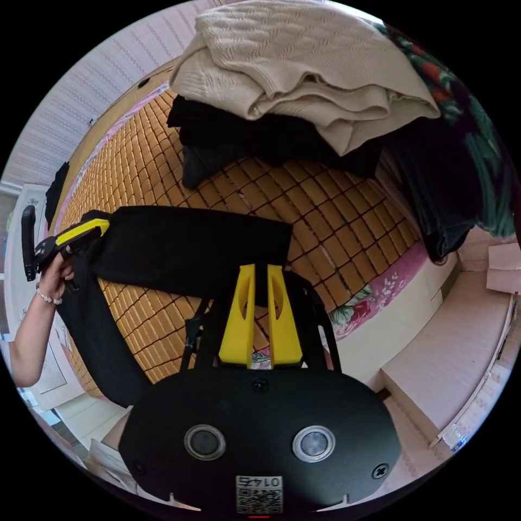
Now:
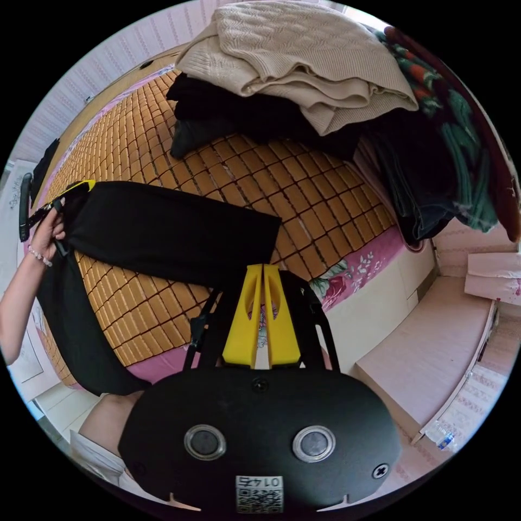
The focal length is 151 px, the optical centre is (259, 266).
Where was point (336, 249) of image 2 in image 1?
[360, 274]
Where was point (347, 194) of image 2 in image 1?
[369, 213]
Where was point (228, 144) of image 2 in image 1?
[241, 169]
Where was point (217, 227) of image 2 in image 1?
[240, 261]
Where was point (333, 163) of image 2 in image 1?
[354, 180]
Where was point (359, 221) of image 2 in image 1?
[383, 241]
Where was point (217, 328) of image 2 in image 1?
on the gripper
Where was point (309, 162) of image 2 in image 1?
[328, 182]
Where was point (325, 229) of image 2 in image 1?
[349, 255]
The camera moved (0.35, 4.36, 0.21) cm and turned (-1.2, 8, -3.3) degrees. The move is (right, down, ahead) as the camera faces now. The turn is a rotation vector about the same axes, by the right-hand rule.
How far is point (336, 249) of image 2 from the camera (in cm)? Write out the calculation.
In image 1: (360, 274)
Lens distortion: too large to triangulate
Estimated depth ≈ 22.1 cm
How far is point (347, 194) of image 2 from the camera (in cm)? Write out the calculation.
In image 1: (369, 213)
Lens distortion: too large to triangulate
Estimated depth ≈ 21.9 cm
